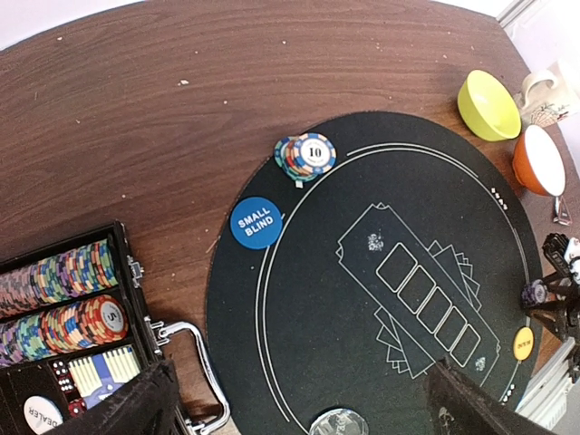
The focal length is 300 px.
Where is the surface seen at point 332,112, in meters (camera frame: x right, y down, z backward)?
(0.038, -0.131, -0.333)

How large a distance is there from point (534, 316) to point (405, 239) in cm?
25.0

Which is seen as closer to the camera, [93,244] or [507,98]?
[93,244]

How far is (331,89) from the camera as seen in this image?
34.0 cm

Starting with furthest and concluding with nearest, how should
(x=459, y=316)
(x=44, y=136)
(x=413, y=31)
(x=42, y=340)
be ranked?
(x=413, y=31)
(x=459, y=316)
(x=44, y=136)
(x=42, y=340)

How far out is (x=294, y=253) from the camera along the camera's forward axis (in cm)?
28.7

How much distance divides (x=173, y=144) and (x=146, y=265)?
0.397 ft

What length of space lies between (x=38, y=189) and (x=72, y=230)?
6.6cm

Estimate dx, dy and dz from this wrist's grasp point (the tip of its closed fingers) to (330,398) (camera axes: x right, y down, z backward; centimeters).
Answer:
(3.0, 11.6, -17.2)

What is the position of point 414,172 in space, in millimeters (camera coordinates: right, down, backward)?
(138, -64, -342)

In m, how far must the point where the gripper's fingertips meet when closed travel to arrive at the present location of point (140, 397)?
0.052

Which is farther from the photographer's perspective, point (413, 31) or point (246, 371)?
point (413, 31)

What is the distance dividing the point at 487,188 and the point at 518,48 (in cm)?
54.9

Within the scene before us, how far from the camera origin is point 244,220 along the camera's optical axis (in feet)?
0.911

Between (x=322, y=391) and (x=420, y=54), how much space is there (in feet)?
1.572

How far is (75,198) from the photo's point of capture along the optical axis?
0.245 m

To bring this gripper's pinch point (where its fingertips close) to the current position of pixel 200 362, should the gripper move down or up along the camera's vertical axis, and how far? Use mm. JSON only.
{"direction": "down", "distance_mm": 70}

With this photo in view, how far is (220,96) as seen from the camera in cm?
30.4

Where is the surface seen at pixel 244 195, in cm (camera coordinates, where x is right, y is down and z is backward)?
(-5.2, -3.0, -28.6)

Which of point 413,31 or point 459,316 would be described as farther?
point 413,31

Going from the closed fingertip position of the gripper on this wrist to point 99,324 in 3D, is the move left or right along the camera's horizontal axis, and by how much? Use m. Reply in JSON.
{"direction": "left", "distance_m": 0.157}

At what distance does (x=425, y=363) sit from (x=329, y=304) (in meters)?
0.138

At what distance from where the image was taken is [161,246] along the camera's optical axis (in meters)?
0.260

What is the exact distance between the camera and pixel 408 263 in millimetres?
315

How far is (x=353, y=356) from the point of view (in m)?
0.280

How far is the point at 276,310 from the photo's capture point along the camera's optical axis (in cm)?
27.2

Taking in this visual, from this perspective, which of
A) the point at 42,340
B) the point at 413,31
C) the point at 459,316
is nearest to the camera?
the point at 42,340
